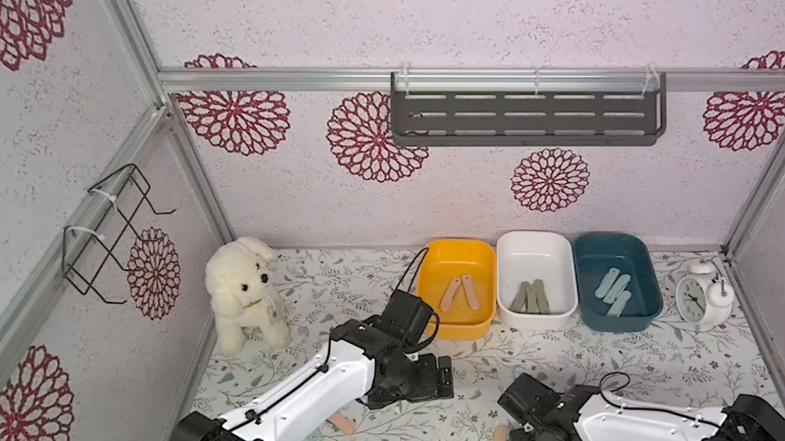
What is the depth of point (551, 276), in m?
1.19
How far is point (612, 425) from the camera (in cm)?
60.3
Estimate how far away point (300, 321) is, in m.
1.11
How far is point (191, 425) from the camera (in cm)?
46.8
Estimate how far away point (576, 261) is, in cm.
112.6
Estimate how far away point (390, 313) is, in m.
0.71
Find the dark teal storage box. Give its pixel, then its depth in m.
(597, 254), 1.191 m
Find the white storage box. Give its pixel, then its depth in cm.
(527, 255), 121.7 cm
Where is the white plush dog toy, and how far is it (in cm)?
(242, 294), 93.0 cm
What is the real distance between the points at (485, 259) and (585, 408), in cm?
55.5
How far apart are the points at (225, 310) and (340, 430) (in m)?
0.30
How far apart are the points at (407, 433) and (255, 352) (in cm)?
36.0
